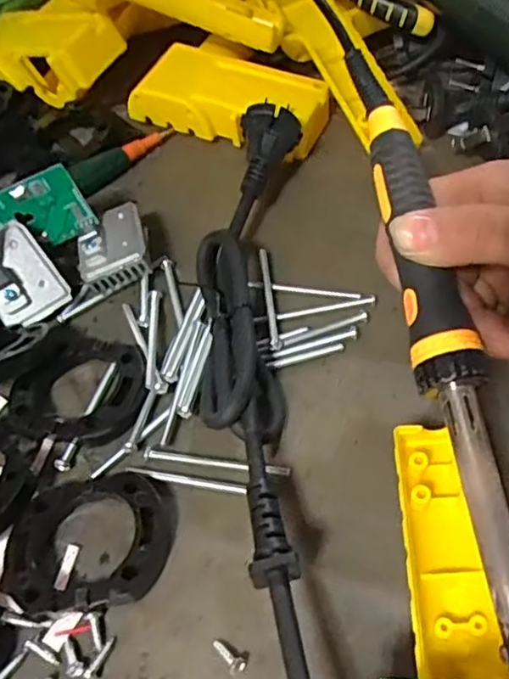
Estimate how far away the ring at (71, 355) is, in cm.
27.2
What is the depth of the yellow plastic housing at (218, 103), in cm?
37.9
